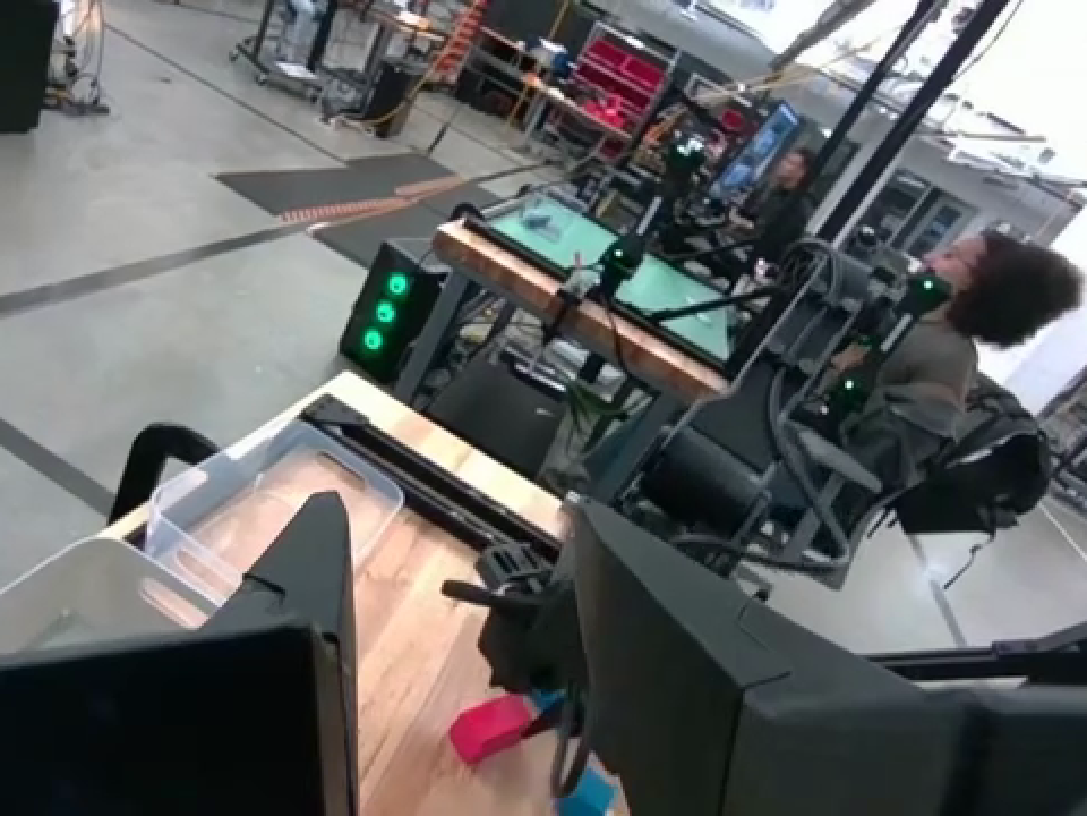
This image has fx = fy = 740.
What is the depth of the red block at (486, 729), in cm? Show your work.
Real size ≈ 6.5 cm
Opposite edges: (452, 745), (529, 710)
Size in pixels = sqrt((529 - 452)^2 + (745 - 710)^2) = 85 px
Distance from the camera = focal length * real size / size in pixels = 740 * 6.5 / 85 = 56.6 cm
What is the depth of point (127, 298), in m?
2.56
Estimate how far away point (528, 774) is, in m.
0.57
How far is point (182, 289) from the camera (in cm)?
276.7
